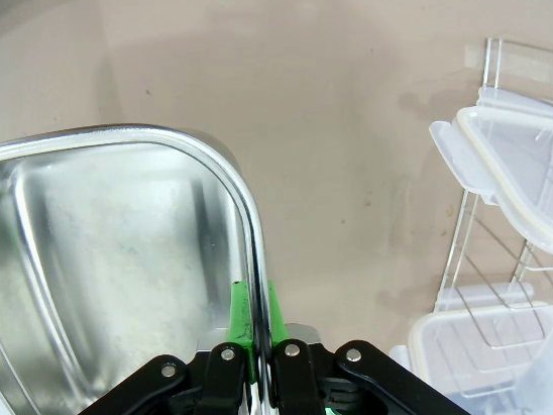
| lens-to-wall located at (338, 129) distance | 26.8 cm |
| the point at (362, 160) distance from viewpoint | 27.7 cm |
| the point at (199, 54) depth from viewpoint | 24.9 cm |
